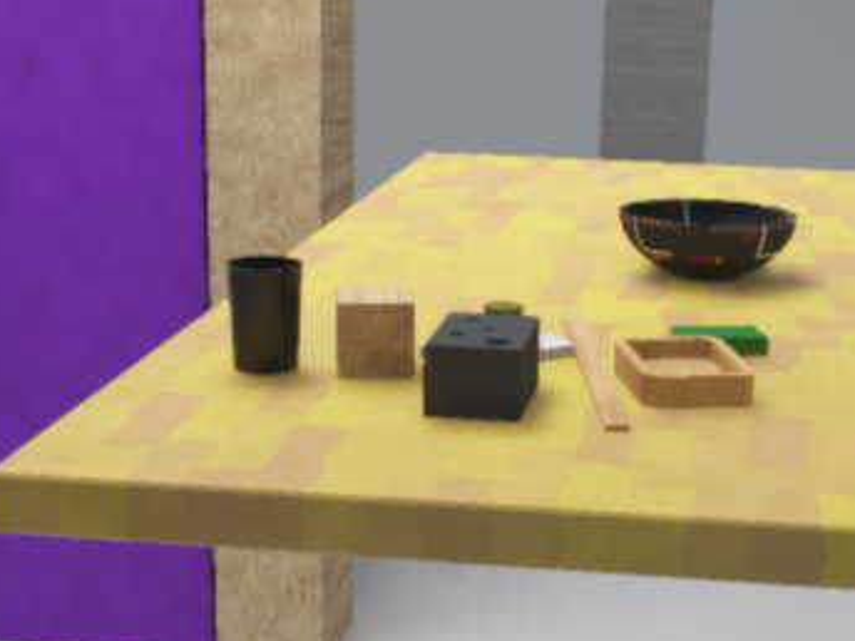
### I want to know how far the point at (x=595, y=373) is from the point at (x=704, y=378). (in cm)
7.9

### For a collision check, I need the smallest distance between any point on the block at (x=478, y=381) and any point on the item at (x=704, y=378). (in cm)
4.9

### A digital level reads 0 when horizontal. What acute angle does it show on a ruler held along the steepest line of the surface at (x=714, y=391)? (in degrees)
90

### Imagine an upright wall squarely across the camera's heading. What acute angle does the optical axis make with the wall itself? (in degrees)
77

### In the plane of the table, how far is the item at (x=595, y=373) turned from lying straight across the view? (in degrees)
89

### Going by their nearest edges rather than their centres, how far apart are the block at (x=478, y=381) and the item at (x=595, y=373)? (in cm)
2.7

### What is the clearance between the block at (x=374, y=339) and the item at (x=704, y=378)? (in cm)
11.8

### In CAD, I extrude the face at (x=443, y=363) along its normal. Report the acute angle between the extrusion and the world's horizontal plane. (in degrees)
0

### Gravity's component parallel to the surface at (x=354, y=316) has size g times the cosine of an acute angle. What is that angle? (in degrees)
3

